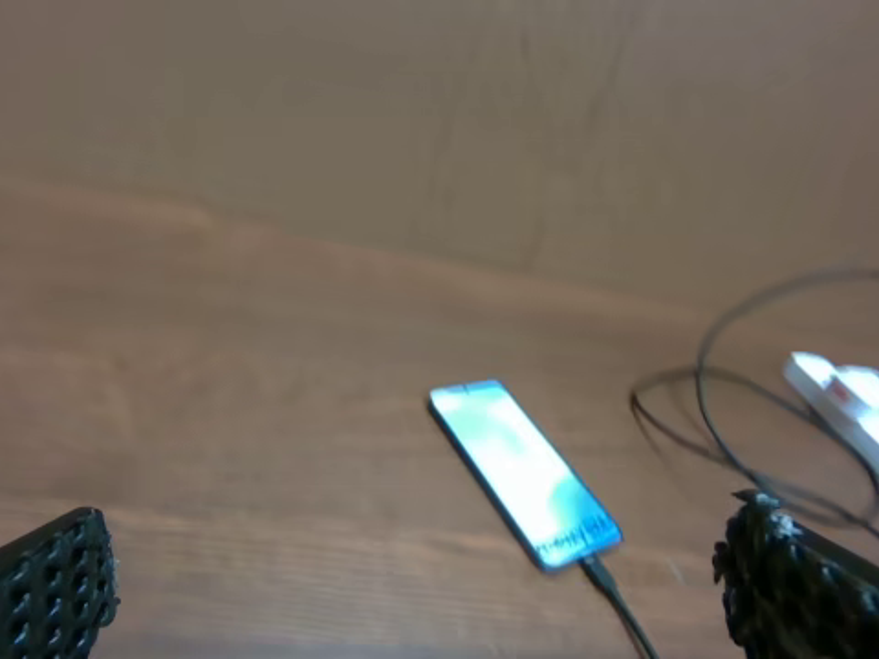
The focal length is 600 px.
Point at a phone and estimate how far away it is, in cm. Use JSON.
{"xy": [564, 528], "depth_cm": 39.5}
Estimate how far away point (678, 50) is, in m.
0.587
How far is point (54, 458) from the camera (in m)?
0.341
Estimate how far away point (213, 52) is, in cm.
54.1
